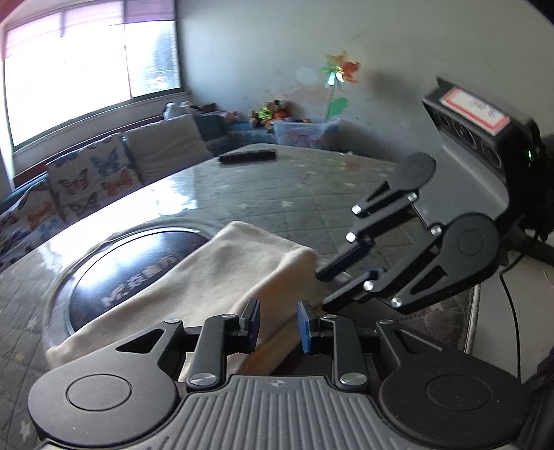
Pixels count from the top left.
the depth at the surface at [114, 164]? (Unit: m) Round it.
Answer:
Roughly 1.4 m from the viewpoint.
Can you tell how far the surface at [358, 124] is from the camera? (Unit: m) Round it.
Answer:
Close to 1.6 m.
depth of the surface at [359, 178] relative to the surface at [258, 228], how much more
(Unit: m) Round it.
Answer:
By about 0.2 m.
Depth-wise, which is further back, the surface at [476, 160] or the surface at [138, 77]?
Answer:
That would be the surface at [138, 77].
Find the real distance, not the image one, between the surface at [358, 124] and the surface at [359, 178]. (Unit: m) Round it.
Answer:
Best guess: 1.3 m.
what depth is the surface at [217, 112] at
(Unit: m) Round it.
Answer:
2.3 m from the camera.
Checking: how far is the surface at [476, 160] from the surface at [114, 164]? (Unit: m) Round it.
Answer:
Best guess: 1.9 m.
